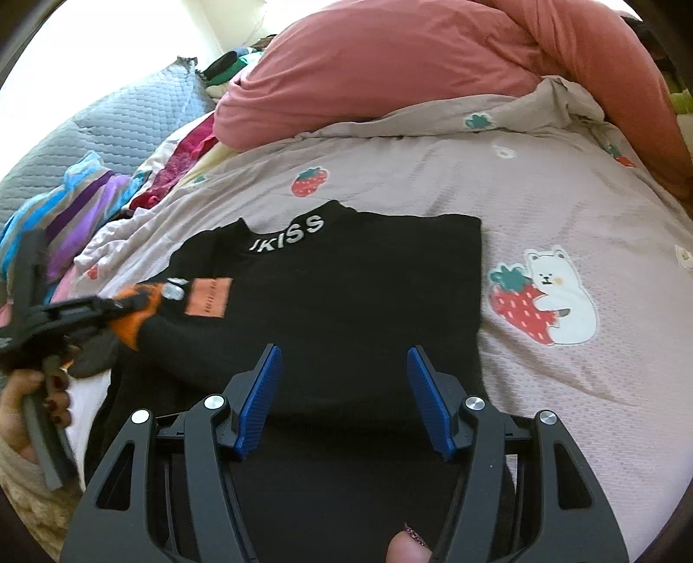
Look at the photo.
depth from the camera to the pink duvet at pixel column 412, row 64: 28.5 cm
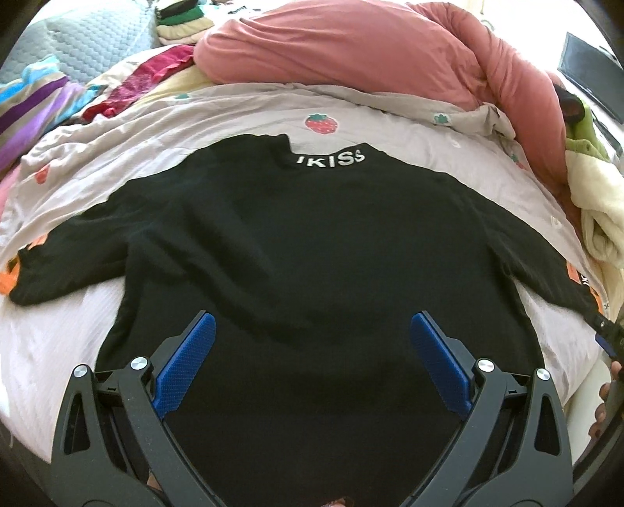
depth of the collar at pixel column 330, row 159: 29.9 cm
